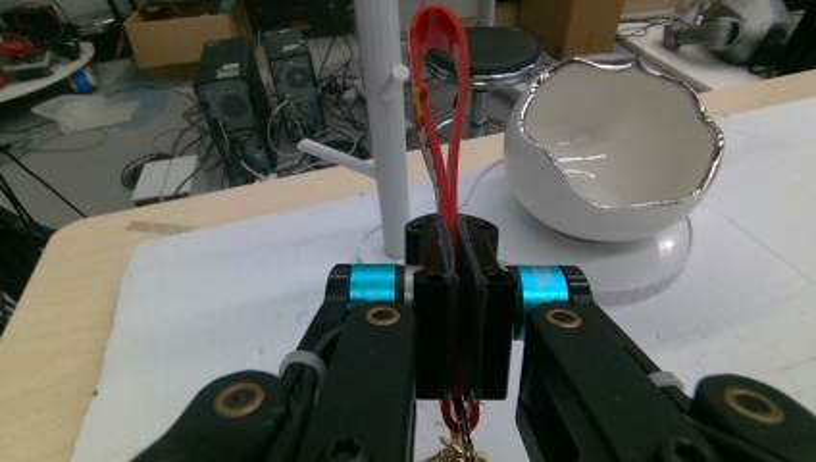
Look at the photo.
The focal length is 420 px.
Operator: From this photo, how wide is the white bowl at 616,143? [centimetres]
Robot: 12.5 centimetres.
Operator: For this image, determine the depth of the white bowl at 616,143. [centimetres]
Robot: 32.8 centimetres.
